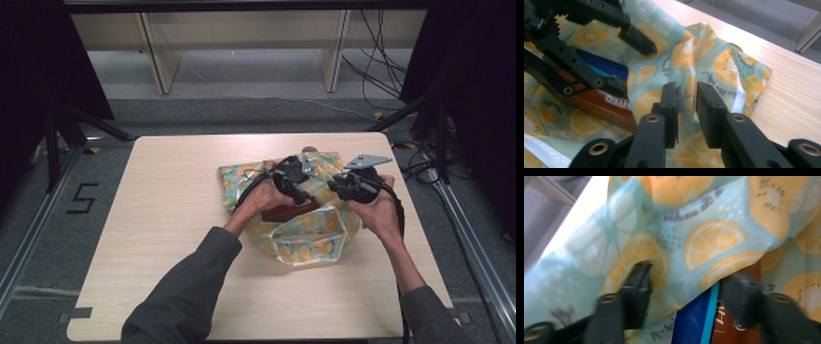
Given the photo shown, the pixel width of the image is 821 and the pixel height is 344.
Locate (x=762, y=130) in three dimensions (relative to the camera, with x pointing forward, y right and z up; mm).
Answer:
(214, 128, -66)

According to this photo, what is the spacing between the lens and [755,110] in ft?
0.756

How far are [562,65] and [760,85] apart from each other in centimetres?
25.4

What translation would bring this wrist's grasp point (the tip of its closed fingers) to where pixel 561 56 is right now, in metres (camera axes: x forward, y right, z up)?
(-0.029, -0.070, 0.022)

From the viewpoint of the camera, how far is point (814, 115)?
23.6 centimetres

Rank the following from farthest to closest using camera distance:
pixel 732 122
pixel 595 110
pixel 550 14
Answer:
pixel 595 110 > pixel 550 14 > pixel 732 122

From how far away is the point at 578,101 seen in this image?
0.625 ft

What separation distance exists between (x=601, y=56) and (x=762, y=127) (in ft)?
0.805

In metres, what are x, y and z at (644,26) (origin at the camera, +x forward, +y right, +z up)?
(0.174, -0.032, 0.065)

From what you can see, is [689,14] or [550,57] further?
[689,14]

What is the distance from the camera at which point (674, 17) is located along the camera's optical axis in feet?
1.162

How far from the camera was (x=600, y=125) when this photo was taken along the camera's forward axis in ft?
0.663

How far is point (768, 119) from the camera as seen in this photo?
0.738ft

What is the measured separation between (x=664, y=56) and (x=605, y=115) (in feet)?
0.345

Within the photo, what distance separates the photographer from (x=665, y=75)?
0.492 feet

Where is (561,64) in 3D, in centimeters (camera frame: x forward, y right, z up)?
(9.0, -6.6, 1.1)

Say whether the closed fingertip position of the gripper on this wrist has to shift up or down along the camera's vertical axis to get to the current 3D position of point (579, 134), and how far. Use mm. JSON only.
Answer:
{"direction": "down", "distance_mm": 59}

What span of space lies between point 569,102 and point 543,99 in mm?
42

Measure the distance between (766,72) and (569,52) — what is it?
275 mm

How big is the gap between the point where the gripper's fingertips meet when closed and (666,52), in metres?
0.081

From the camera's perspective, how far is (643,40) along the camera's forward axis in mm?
163

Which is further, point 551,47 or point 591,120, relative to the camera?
point 591,120

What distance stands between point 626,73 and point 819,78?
13.56 inches

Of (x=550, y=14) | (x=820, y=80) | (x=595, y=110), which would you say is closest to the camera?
(x=550, y=14)

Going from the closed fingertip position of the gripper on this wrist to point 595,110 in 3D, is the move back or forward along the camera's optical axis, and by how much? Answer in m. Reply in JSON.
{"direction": "forward", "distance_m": 0.081}

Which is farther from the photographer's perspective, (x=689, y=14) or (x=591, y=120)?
(x=689, y=14)

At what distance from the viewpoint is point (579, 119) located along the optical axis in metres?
0.204
